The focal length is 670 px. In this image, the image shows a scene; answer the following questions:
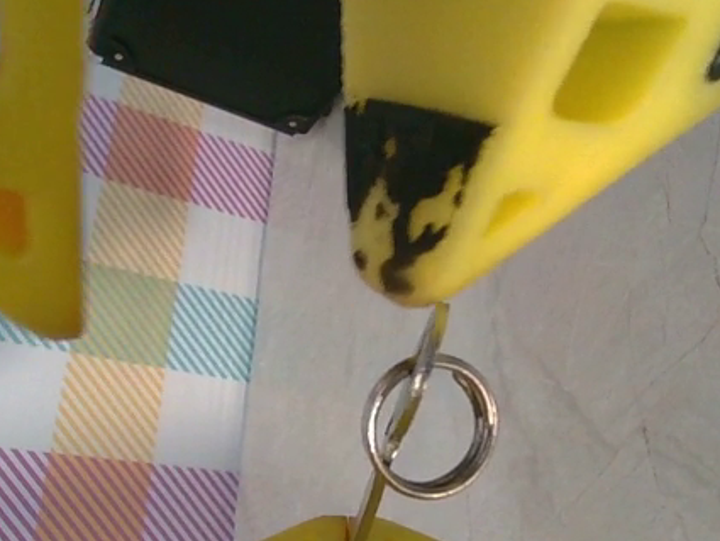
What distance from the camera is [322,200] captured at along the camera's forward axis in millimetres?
594

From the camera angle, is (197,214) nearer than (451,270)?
No

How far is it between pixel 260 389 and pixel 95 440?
5.92 inches

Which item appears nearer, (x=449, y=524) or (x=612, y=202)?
(x=612, y=202)

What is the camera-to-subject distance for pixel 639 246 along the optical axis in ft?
0.981

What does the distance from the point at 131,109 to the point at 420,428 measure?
18.68 inches

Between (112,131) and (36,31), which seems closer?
(36,31)

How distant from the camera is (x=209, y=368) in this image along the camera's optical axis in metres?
0.641

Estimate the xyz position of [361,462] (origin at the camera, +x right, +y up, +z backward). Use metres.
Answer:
(0.001, -0.129, -0.442)

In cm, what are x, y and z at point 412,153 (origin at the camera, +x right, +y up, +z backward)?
(0.5, 1.1, -6.6)

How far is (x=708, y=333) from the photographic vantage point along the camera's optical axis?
26.1cm

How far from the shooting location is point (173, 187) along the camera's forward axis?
0.684m

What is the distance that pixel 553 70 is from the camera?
5.3cm

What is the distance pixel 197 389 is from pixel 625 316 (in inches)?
17.34

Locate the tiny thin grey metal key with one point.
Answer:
(368,516)

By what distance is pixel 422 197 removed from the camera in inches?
2.55

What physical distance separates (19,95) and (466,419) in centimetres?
34.9

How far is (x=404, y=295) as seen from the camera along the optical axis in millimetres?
68
